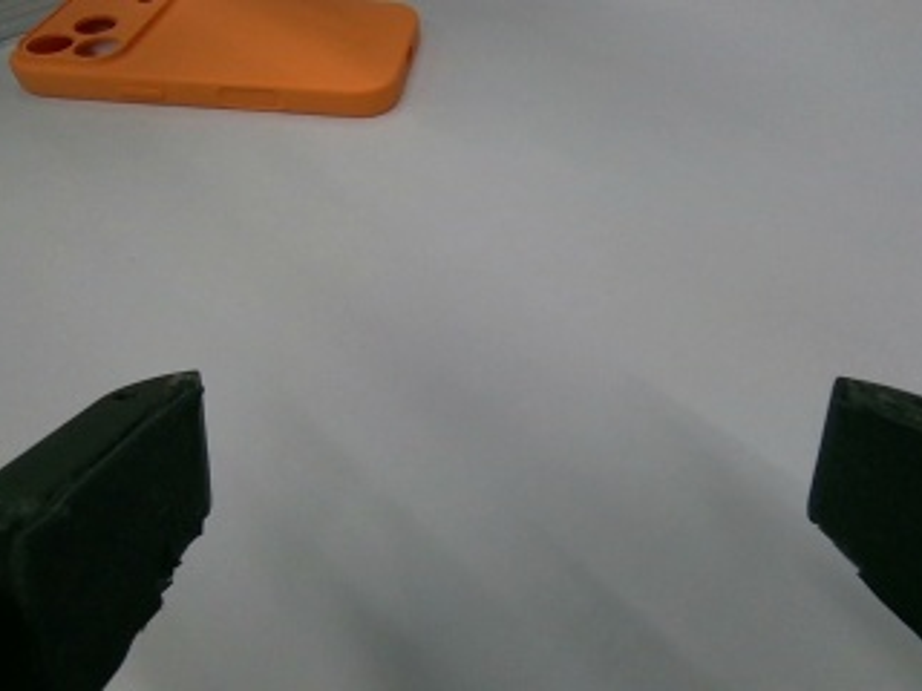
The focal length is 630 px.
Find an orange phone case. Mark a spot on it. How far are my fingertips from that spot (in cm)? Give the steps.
Where the fingertips would meet: at (495, 393), depth ≈ 11.2 cm
Orange phone case: at (217, 53), depth ≈ 23.8 cm
Forward = object depth - fingertip depth = 23.8 - 11.2 = 12.6 cm
Right of the fingertips ≈ -9.6 cm
Down from the fingertips ≈ -12.1 cm
Total distance = √(forward² + right² + down²) = √(12.6² + (-9.6)² + (-12.1)²) = 19.9 cm
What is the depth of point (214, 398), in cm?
15.6
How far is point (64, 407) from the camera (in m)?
0.16
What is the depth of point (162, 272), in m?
0.18
